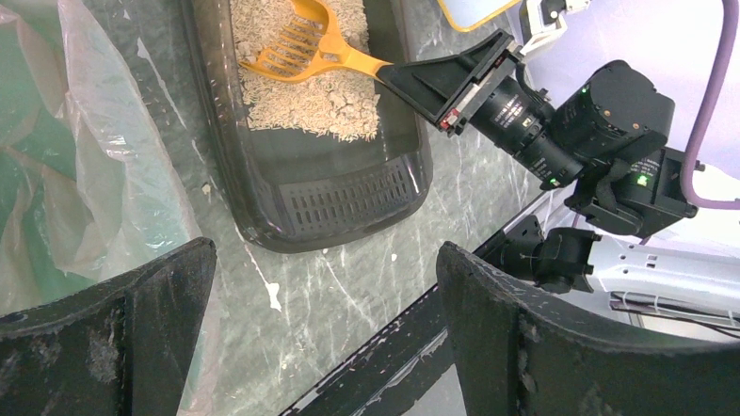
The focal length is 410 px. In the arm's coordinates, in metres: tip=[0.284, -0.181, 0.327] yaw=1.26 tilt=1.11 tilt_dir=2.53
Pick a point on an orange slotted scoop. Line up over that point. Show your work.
Orange slotted scoop: at (312, 50)
Going straight down, the gripper lands at: (177, 249)
Error right in the picture: about 0.119 m
Error up in the picture: about 0.224 m
Picture right, in the arm's axes = (cos(yaw), sin(yaw)) = (cos(1.26), sin(1.26)) = (0.306, 0.952)
Picture up, in the arm's axes = (-sin(yaw), cos(yaw)) = (-0.952, 0.306)
Move = error right * picture right + error up * picture up = 0.119 * (0.306, 0.952) + 0.224 * (-0.952, 0.306) = (-0.177, 0.182) m
Target = tip + move = (0.284, -0.181) + (-0.177, 0.182) = (0.107, 0.001) m
Distance to move = sqrt((-0.177)^2 + 0.182^2) = 0.254 m
Lined up before the move (within 0.02 m)? 0.254 >= 0.02, so no
